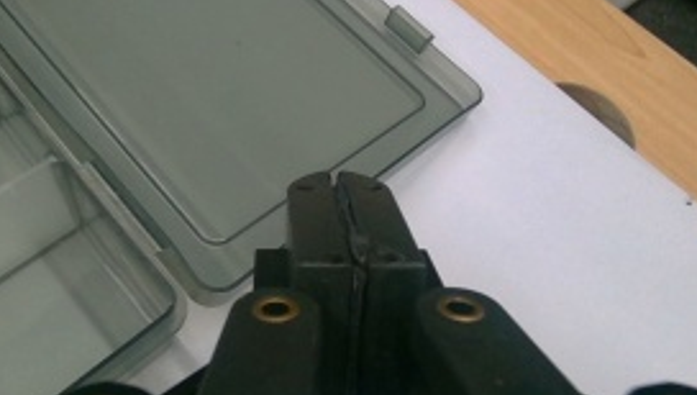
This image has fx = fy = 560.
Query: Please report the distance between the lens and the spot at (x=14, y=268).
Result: 6.0 inches.
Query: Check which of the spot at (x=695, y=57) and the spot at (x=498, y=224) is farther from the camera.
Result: The spot at (x=695, y=57).
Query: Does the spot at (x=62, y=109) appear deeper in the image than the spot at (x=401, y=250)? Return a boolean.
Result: True
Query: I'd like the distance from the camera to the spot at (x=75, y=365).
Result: 5.8 inches.
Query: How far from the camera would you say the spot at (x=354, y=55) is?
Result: 8.6 inches.
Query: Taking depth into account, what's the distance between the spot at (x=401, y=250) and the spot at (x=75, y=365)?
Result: 4.4 inches.
